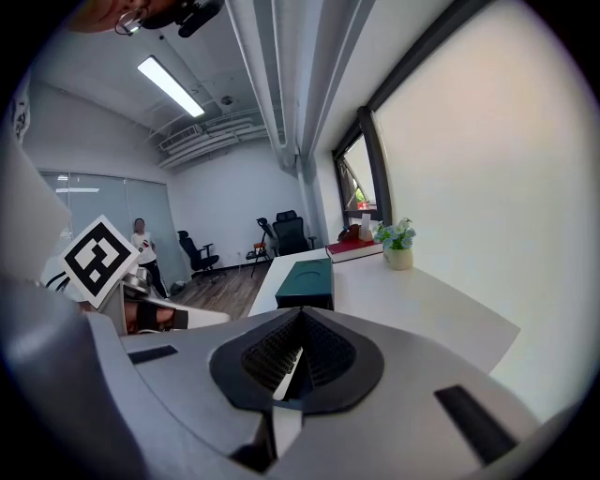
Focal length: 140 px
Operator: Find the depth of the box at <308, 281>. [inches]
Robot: About 15.7 in.
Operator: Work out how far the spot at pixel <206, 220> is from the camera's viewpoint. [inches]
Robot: Roughly 112.7 in from the viewpoint.
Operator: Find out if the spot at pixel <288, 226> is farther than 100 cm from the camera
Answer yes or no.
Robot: yes
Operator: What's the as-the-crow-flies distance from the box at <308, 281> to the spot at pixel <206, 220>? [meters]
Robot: Roughly 3.343 m.
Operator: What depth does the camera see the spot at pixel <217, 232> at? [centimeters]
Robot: Maybe 293.6 cm.
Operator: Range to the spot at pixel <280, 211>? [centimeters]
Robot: Estimated at 292.7 cm.
